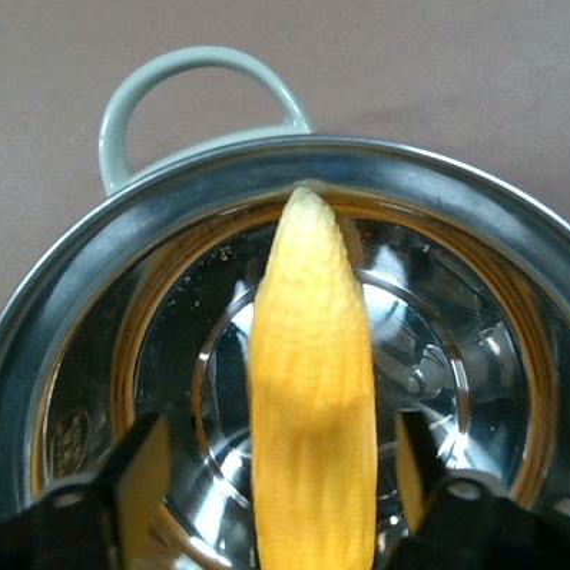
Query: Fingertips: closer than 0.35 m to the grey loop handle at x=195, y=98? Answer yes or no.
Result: yes
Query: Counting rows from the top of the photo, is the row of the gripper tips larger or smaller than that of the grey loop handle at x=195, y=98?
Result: larger
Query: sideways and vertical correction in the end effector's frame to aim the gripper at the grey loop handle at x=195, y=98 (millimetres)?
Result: 54 to the left, 113 up
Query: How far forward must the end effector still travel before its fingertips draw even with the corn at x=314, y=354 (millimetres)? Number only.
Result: 7
